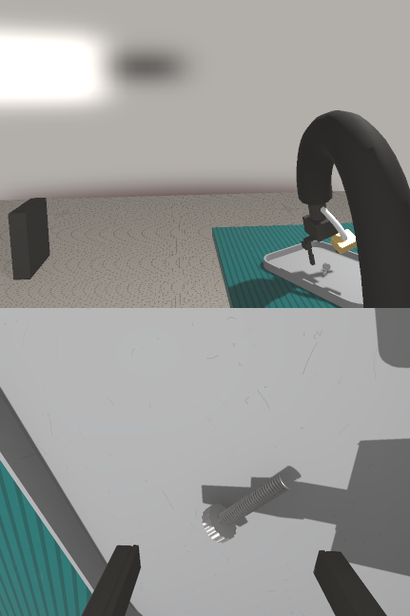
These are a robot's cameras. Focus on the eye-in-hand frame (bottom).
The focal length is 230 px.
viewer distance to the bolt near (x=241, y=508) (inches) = 4.3
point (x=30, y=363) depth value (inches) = 4.8
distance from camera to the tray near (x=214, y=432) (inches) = 4.3
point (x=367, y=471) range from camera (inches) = 3.8
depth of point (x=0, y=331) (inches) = 4.6
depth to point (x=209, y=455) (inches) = 4.5
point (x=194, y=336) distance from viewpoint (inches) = 3.6
